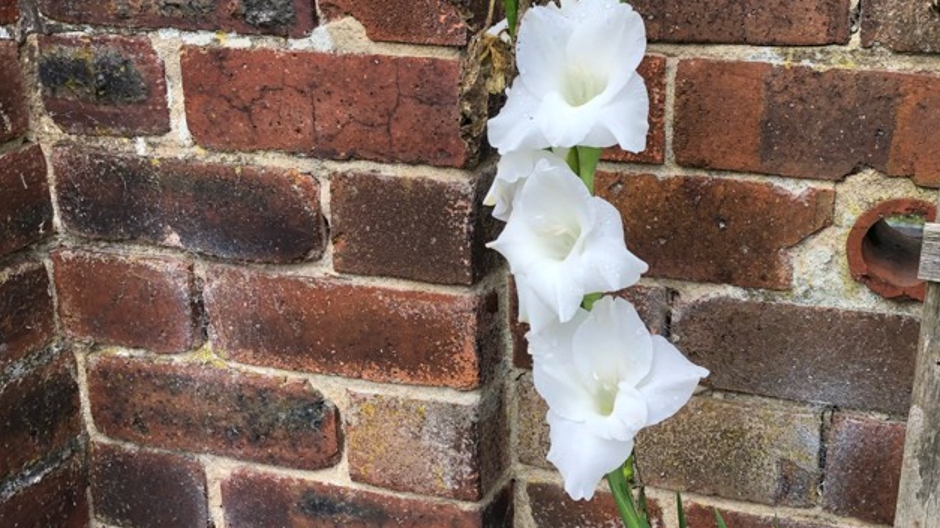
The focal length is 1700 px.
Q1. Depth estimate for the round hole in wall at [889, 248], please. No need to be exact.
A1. 112 centimetres.

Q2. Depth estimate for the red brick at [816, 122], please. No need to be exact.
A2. 108 centimetres.

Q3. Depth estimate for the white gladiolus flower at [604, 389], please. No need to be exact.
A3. 96 centimetres.

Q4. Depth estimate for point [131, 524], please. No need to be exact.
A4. 128 centimetres.

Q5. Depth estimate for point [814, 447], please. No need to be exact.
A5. 114 centimetres.

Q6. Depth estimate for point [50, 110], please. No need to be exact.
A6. 120 centimetres.

